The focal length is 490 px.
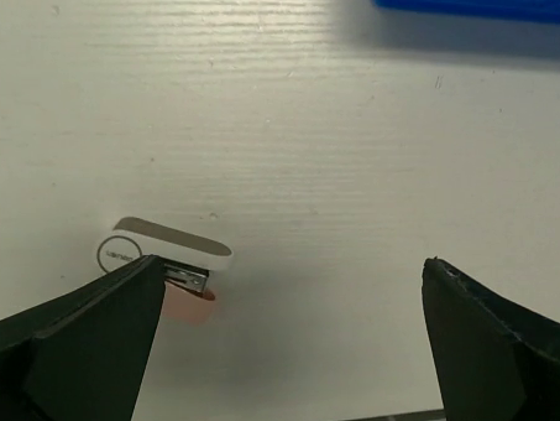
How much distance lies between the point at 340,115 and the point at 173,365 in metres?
0.168

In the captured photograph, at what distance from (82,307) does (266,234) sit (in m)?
0.170

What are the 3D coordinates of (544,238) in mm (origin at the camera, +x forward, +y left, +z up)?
(288, -163, -17)

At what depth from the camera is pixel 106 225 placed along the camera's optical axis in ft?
0.849

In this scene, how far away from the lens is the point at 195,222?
0.263 metres

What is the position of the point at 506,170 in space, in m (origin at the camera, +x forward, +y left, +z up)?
(0.277, -0.133, 0.024)

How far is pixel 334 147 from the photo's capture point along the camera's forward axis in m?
0.263

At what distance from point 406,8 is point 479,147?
88 mm

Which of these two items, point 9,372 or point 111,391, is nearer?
point 9,372

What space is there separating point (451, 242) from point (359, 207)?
6.2 cm

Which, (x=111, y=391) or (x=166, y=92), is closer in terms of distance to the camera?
(x=111, y=391)

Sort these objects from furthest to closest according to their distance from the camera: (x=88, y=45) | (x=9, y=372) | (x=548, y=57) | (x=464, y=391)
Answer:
1. (x=548, y=57)
2. (x=88, y=45)
3. (x=464, y=391)
4. (x=9, y=372)

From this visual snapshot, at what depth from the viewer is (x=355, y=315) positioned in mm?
285

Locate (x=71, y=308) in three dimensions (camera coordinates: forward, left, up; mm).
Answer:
(102, 43, -20)

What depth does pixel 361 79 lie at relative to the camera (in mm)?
258

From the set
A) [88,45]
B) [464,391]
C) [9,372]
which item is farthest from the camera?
[88,45]

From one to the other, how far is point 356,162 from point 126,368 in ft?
0.580

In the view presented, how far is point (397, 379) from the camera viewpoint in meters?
0.297

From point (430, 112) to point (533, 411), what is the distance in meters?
0.215

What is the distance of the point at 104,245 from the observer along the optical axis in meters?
0.233

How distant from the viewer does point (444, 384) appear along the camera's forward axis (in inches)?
4.82

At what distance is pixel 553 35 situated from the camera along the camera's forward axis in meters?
0.264

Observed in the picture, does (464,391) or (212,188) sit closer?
(464,391)
